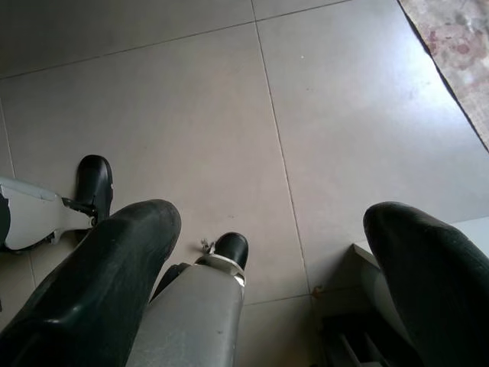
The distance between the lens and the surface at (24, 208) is 15 inches.
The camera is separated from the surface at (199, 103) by 26 inches.
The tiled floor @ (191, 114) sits 26 inches from the camera.
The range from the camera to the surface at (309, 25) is 25 inches.
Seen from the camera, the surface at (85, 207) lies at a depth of 23 inches.
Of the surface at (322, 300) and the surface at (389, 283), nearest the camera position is the surface at (389, 283).
